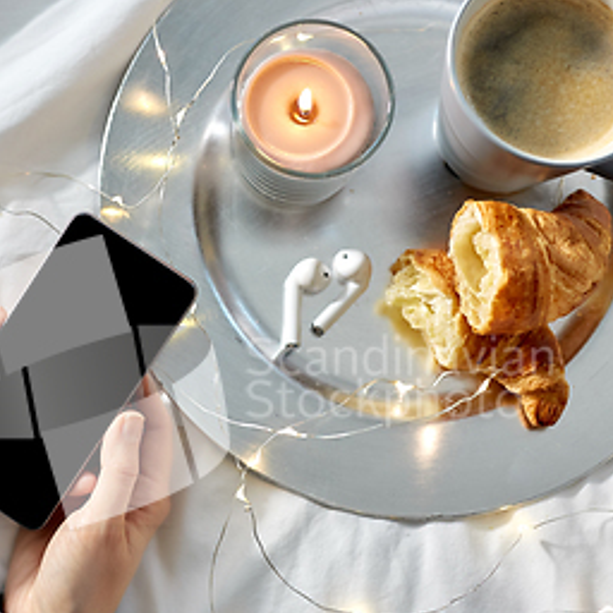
A straight line from the black smartphone at (61, 372) to the croissant at (470, 348) would be 20.1 cm long.
The range from the camera to the glass candle holder at (310, 111) is 55.5 cm.
To grasp the glass candle holder at (310, 111), the gripper must open about 7.7 cm.
From where the picture was taken, the croissant at (470, 348) is about 55.3 cm away.
